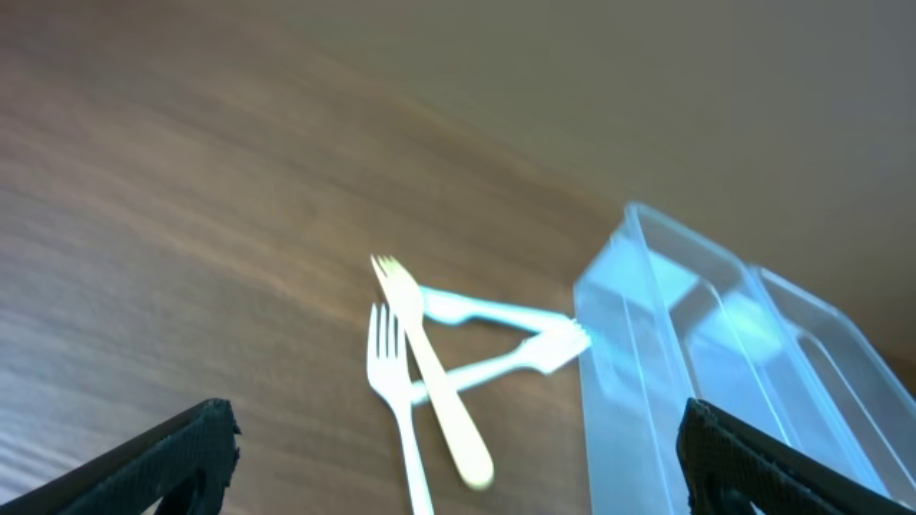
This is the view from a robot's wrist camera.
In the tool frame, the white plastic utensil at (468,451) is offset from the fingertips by 0 in right, 6 in down and 5 in forward.
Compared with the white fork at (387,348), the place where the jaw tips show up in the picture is lower.
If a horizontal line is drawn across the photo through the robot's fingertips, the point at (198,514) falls below it.
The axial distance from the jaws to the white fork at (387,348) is 7 in.
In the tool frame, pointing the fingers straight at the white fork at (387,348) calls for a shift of 2 in left and 4 in down.
